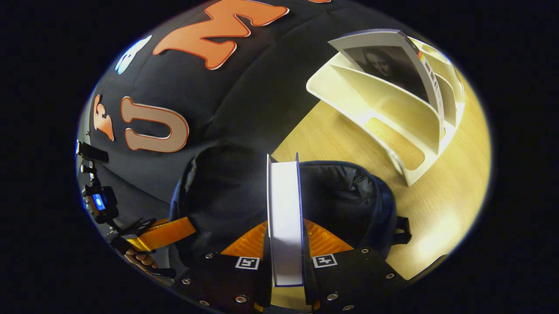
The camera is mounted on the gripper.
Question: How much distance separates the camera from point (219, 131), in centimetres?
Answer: It's about 41.7cm away.

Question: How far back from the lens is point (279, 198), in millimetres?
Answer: It's roughly 149mm from the lens.

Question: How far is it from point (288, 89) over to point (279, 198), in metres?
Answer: Just about 0.421m.

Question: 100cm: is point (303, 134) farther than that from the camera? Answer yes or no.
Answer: no

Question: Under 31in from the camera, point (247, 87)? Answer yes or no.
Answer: yes

